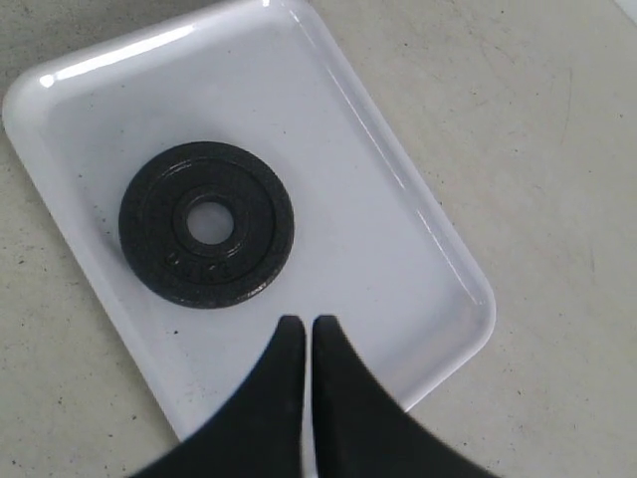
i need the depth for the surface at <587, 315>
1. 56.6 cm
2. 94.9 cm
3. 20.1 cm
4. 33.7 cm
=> 4
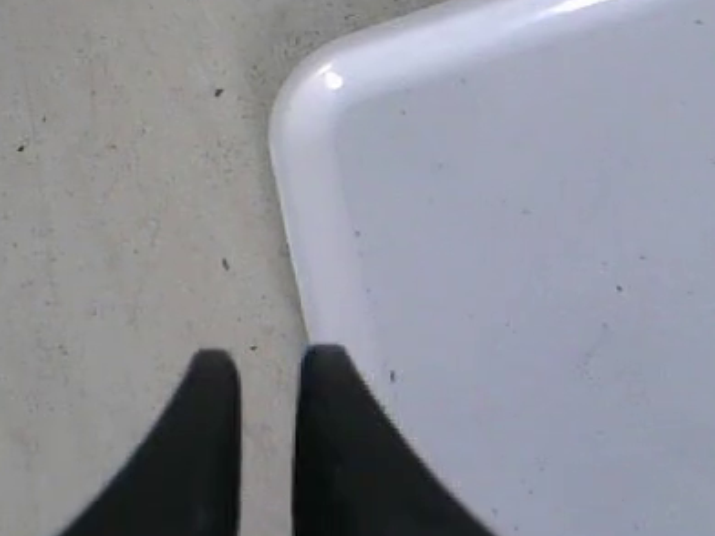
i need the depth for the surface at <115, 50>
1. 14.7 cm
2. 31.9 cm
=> 2
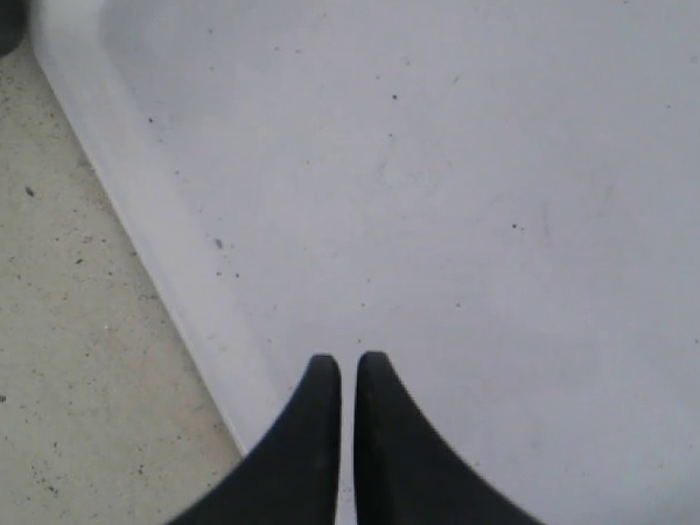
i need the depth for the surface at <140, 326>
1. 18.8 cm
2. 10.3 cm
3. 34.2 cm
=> 1
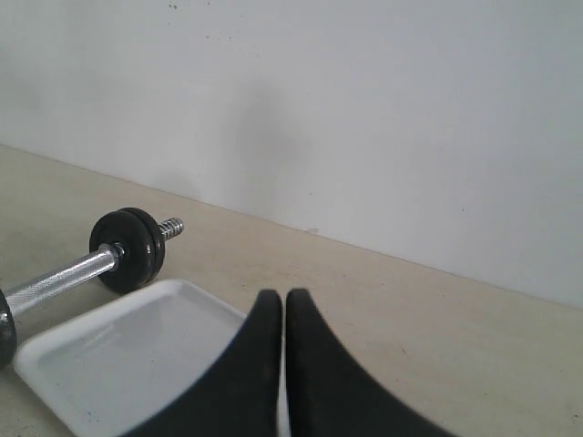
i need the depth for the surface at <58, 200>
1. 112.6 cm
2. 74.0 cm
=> 2
